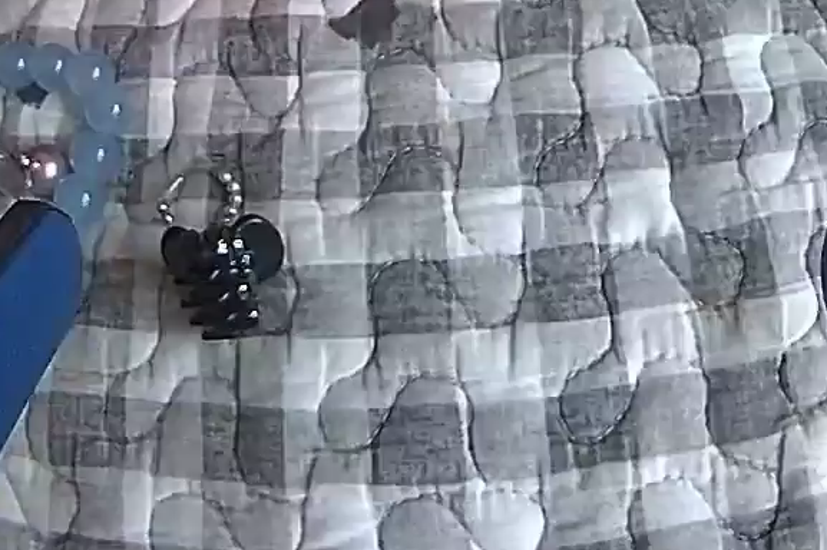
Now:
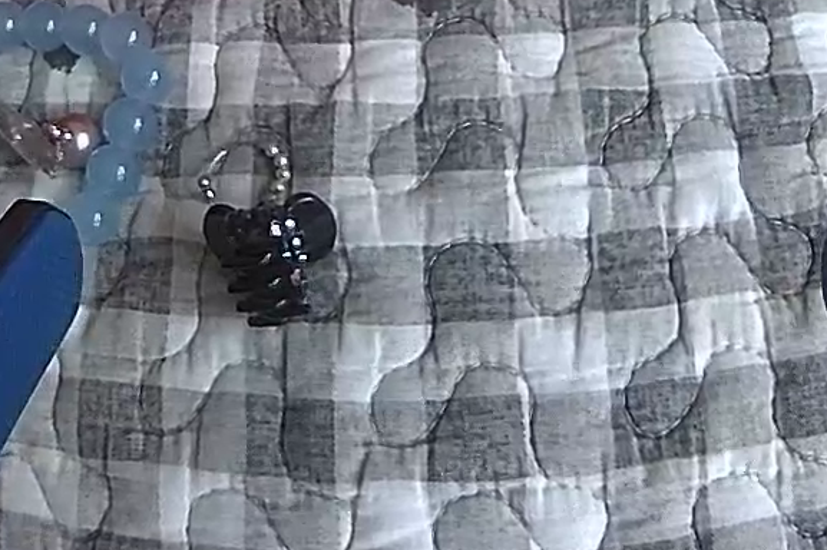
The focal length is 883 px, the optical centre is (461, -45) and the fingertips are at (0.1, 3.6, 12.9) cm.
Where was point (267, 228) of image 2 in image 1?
[217, 248]
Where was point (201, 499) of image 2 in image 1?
[162, 502]
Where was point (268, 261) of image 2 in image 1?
[217, 277]
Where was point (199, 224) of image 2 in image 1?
[158, 246]
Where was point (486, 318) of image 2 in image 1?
[425, 331]
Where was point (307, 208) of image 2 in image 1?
[256, 229]
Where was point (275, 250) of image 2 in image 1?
[223, 268]
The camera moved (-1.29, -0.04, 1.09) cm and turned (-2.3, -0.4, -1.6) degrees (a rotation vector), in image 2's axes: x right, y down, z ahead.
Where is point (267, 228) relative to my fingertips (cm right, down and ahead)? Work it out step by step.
Match in image 1: (217, 248)
Lens distortion: too large to triangulate
Depth: about 14.9 cm
Right of the camera: about -3.5 cm
Down from the camera: about 4.9 cm
From the fingertips = (right, down, depth) - fingertips = (-3.5, 4.9, 14.9) - (0.1, 3.6, 12.9) = (-3.6, 1.3, 2.0) cm
Between the fingers? no
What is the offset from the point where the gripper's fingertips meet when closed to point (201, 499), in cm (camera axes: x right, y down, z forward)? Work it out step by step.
Match in image 1: (162, 502)
Lens distortion: too large to triangulate
Depth: about 13.8 cm
Right of the camera: about -4.9 cm
Down from the camera: about 10.3 cm
From the fingertips = (right, down, depth) - fingertips = (-4.9, 10.3, 13.8) - (0.1, 3.6, 12.9) = (-5.0, 6.7, 0.9) cm
Between the fingers? no
